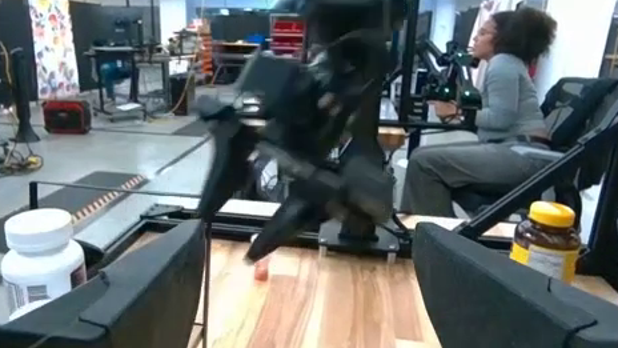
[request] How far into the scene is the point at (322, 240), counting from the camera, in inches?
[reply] 27.3
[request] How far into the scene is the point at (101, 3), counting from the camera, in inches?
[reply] 197.0
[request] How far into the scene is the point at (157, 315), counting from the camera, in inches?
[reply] 2.9
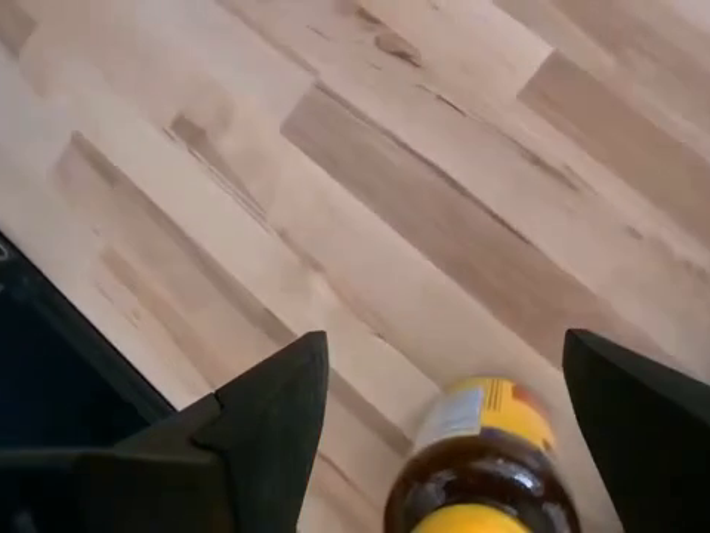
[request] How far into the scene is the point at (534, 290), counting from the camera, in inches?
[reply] 10.7
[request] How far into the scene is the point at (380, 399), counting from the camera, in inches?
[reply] 12.0
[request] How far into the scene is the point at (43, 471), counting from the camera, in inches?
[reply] 1.5
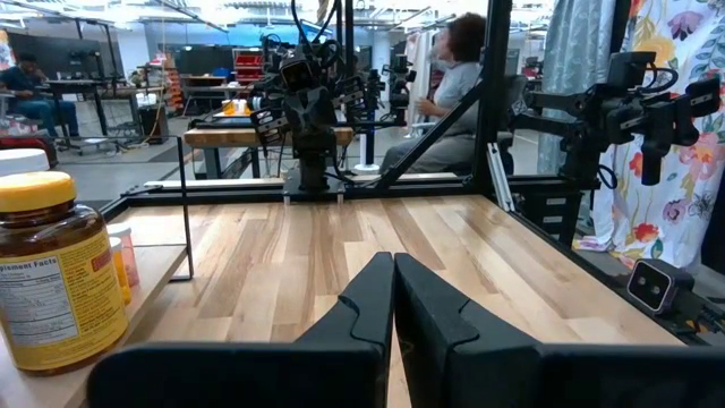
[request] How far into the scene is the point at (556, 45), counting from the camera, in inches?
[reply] 108.8
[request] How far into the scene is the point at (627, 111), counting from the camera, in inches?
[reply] 26.6
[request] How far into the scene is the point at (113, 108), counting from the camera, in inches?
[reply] 191.3
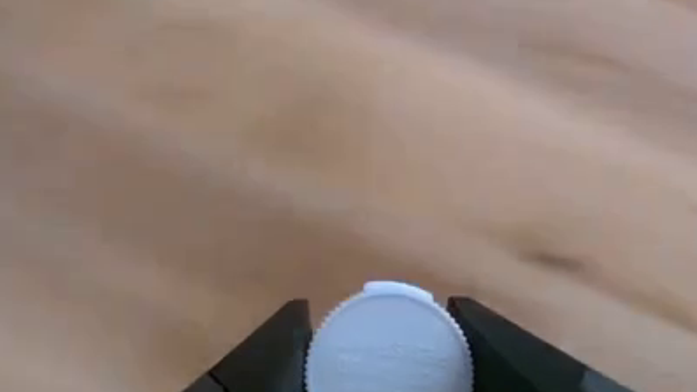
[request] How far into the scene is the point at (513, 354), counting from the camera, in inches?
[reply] 3.1
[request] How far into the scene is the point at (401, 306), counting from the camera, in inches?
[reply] 3.4
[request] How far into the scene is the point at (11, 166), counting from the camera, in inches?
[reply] 6.2
